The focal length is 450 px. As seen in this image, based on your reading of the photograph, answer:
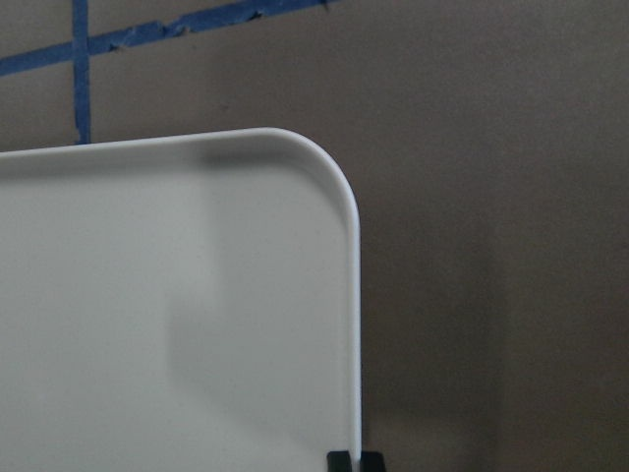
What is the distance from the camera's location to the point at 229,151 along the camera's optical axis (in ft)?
0.623

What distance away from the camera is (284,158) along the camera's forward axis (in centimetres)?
18.5

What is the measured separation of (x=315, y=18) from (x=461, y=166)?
89mm

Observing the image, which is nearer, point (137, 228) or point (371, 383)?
point (371, 383)

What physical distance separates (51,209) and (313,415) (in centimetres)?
15.2

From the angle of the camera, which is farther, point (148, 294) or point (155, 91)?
point (155, 91)

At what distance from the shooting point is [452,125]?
17.4cm

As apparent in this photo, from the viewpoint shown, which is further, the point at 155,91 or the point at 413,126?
the point at 155,91

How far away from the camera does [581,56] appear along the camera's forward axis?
0.160 metres

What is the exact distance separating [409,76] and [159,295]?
0.138m

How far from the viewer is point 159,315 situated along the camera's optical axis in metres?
0.195

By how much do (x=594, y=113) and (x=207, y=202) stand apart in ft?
0.491

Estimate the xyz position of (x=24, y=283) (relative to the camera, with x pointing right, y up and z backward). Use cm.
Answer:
(-13.8, -2.3, -21.5)

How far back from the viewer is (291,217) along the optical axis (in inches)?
7.19

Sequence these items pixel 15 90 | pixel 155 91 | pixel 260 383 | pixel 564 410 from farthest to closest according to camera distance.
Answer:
pixel 15 90 → pixel 155 91 → pixel 260 383 → pixel 564 410

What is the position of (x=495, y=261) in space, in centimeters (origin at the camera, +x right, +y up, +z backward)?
(6.6, -1.0, -16.7)

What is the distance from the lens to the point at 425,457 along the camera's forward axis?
17.1 centimetres

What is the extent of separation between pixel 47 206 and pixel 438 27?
0.624ft

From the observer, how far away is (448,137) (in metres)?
0.174

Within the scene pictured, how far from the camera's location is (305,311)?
0.178 m

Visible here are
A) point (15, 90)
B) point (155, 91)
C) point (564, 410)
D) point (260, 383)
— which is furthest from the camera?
point (15, 90)

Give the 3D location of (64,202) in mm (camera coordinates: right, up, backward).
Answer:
(-117, 15, -211)

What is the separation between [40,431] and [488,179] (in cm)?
22.3
